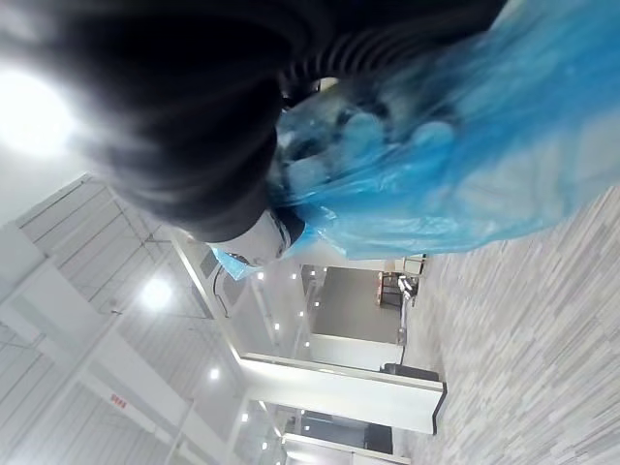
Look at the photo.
Q: How far back from the lens is pixel <510, 122>?
A: 8.5 centimetres
Q: What depth does the camera see pixel <422, 163> at?
A: 8.5 centimetres
Q: From where this photo was taken, how far away is pixel <291, 118>?
A: 9.7 centimetres
Q: How far is pixel <260, 129> from me, looking through this camera?
A: 6.3 centimetres
Q: Quick one: depth of pixel <579, 84>?
A: 7.3 centimetres
